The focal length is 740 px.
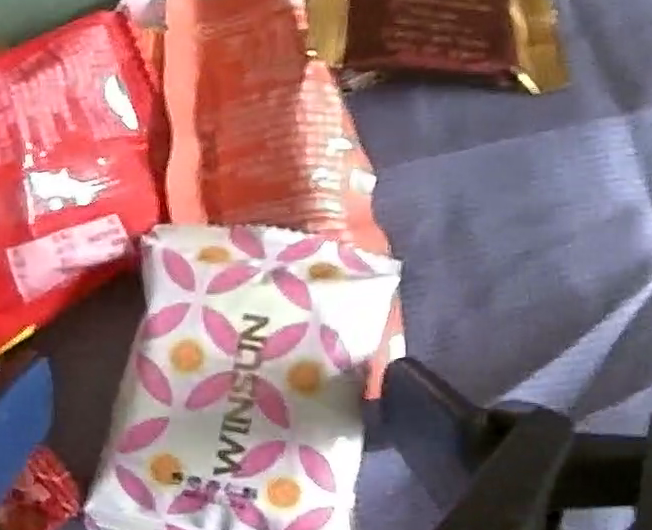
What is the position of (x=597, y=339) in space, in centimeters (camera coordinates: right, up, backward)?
(6.5, -1.8, -16.8)

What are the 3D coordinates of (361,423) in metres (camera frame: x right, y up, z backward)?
(0.008, -0.035, -0.164)

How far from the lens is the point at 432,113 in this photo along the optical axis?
202 millimetres

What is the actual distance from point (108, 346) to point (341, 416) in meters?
0.069

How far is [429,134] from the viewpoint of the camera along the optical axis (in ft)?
0.653

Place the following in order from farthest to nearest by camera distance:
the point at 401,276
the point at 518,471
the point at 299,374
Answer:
the point at 401,276 > the point at 299,374 > the point at 518,471

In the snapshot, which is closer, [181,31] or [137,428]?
[137,428]

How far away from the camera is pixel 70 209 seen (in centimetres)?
17.2

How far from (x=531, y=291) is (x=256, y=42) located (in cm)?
9.9

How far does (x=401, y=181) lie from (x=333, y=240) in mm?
32

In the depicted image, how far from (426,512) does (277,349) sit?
5.1 centimetres

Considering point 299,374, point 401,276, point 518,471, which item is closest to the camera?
point 518,471

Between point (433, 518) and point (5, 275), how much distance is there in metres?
0.116

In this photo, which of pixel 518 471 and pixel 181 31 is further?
pixel 181 31

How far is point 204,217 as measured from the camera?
192 millimetres

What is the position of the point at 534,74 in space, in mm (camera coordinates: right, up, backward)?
(59, 51, -197)

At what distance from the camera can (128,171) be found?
18.3 cm

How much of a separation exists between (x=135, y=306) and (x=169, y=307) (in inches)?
1.24

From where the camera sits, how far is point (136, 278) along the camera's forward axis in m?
0.197

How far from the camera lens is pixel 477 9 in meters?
0.201

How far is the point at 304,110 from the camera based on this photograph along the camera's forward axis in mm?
189

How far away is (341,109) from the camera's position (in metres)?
0.194

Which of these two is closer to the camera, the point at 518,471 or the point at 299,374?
the point at 518,471
